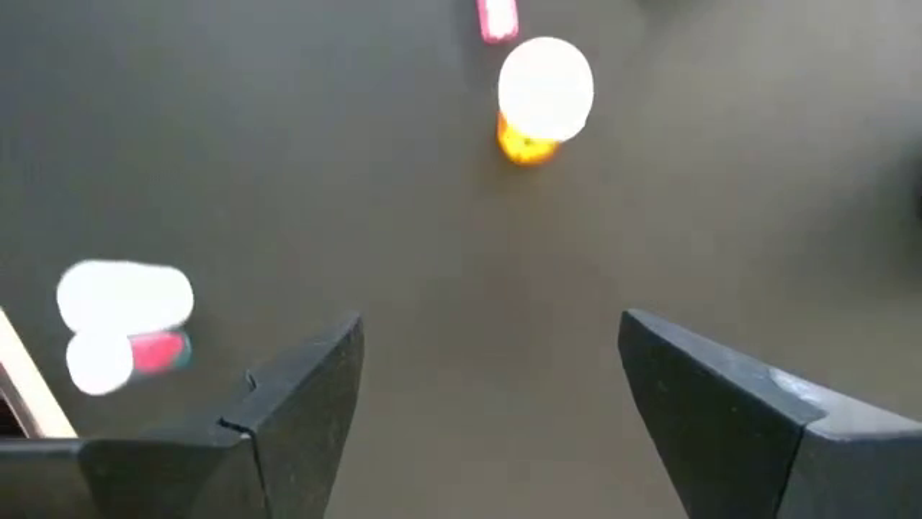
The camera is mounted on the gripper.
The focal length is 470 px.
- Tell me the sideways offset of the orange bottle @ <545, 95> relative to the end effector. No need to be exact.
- Right: 3 centimetres.
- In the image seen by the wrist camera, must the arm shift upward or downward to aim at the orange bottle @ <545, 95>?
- Up.
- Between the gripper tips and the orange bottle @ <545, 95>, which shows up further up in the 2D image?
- The orange bottle @ <545, 95>.
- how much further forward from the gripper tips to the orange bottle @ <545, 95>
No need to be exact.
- Approx. 14 centimetres.
